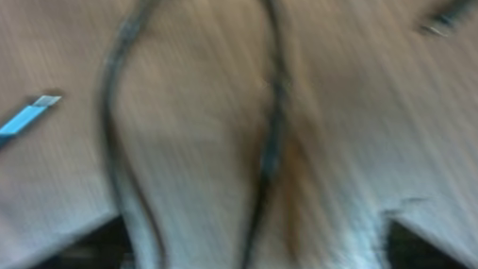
* **L/R offset from the gripper to the dark plug at pixel (444, 20):** right by 9.5cm
* **Hand cam up/down from the gripper axis for the dark plug at pixel (444, 20):** up
* **remaining gripper advance to the dark plug at pixel (444, 20):** 9.2cm
